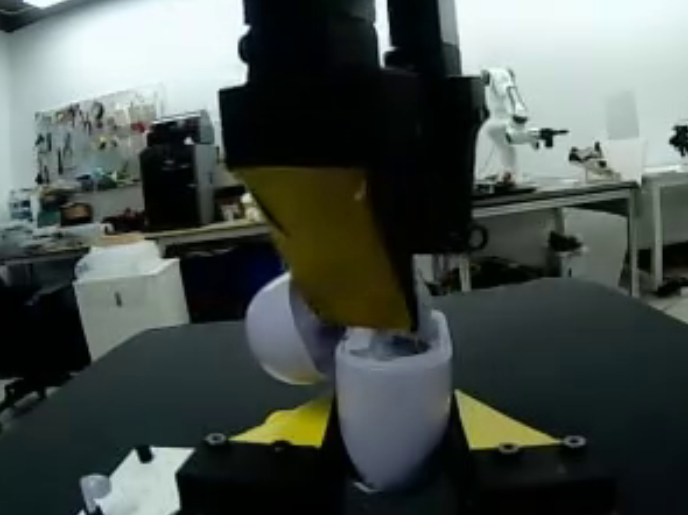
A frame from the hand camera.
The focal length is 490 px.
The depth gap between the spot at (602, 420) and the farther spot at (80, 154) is 2.86 m.
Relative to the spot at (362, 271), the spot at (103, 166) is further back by 3.05 m.
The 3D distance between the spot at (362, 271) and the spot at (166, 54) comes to 3.50 m.
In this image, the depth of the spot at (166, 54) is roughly 3.06 m.
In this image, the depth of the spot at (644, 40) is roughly 2.77 m.
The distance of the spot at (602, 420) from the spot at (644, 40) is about 3.53 m.
